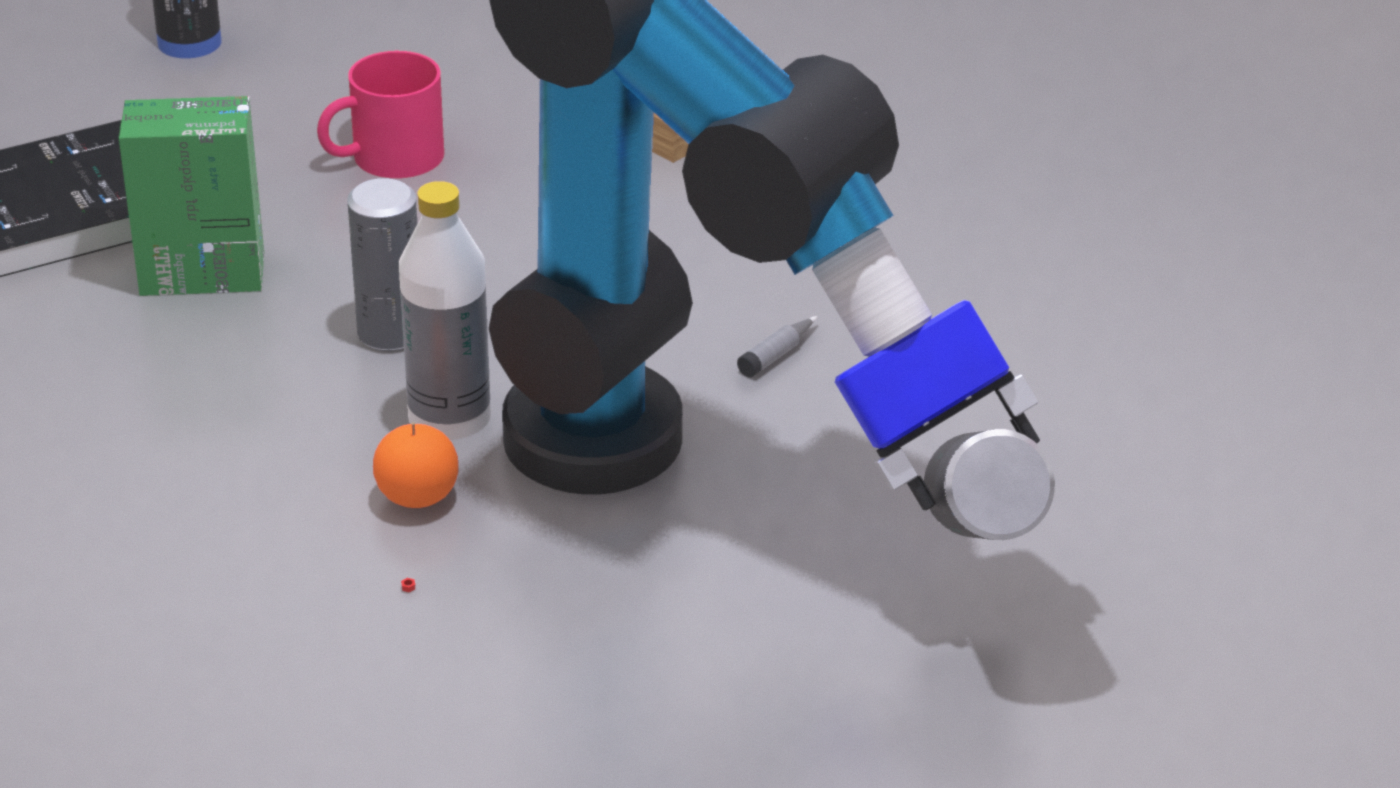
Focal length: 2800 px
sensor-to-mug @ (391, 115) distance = 2.39 metres.
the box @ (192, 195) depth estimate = 2.23 metres.
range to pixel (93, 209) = 2.34 metres.
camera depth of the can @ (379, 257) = 2.17 metres.
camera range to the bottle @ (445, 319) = 2.07 metres.
